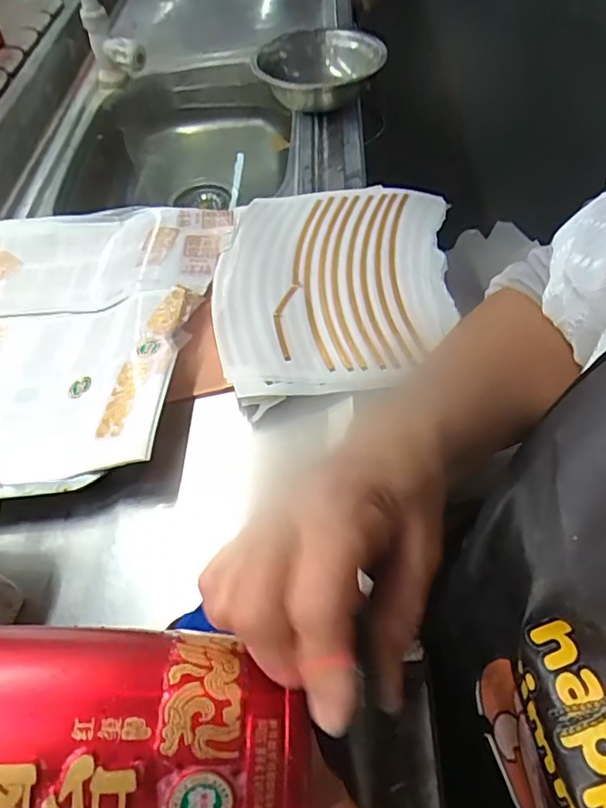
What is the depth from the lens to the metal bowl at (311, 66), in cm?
72.2
